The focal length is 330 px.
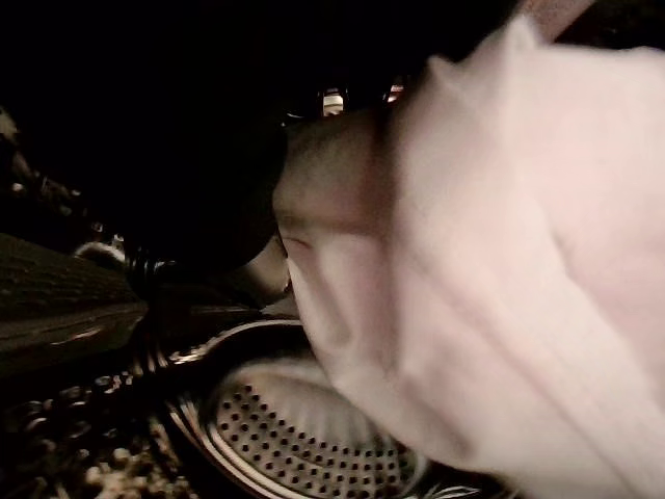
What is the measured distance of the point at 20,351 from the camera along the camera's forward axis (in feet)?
0.212

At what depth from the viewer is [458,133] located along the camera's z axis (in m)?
0.069

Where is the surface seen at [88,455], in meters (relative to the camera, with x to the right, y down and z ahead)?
(-0.052, 0.044, 0.075)

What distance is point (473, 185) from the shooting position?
67 mm

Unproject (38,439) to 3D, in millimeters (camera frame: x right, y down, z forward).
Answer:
(-57, 36, 67)

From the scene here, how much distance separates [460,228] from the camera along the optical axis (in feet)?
0.223

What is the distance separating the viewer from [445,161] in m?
0.069

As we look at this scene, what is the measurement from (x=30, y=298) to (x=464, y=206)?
3.52 inches

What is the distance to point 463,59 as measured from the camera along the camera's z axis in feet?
0.237

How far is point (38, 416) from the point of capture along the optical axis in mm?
67

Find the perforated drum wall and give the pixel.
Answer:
(280, 438)

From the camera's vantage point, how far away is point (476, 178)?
2.65 inches
